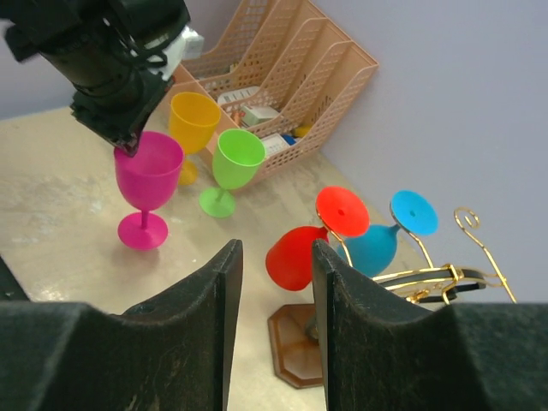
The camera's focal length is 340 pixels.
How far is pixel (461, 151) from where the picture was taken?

687 mm

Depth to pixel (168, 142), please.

434 mm

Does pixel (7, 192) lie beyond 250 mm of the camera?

yes

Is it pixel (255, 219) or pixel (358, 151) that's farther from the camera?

pixel (358, 151)

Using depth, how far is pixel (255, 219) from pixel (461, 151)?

448 mm

